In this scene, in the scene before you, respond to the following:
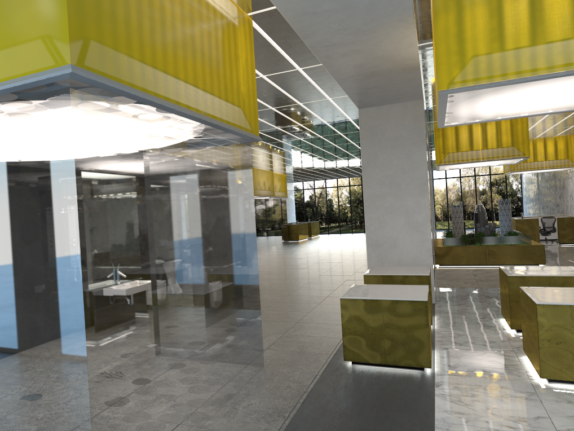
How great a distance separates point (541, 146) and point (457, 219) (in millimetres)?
10013

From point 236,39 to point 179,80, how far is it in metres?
2.35

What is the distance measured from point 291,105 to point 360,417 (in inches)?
426

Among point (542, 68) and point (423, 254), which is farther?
point (423, 254)

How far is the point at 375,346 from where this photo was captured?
8.28m

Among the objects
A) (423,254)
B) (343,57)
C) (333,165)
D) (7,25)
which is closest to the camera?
(7,25)

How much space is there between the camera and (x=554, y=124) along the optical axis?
1001 inches

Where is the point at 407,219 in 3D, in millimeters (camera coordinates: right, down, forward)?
(3098, 103, 14045)

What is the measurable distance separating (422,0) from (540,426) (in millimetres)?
6326

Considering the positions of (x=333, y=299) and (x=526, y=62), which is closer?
(x=526, y=62)

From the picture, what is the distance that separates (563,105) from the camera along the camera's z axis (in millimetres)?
9486

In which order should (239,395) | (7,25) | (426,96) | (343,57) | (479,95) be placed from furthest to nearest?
(426,96)
(343,57)
(479,95)
(239,395)
(7,25)

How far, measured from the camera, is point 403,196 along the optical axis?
1406 centimetres

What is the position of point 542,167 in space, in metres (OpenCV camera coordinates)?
(13.55, -2.59, 30.60)

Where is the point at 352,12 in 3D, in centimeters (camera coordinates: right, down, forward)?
(88, -285, 720)

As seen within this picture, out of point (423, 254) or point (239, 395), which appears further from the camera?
point (423, 254)

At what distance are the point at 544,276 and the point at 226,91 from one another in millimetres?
7171

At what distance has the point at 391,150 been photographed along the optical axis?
14.1 meters

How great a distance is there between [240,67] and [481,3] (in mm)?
3294

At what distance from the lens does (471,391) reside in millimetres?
7422

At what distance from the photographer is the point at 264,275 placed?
20.6 metres

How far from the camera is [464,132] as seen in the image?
21.2 meters

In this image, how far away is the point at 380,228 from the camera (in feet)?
46.7
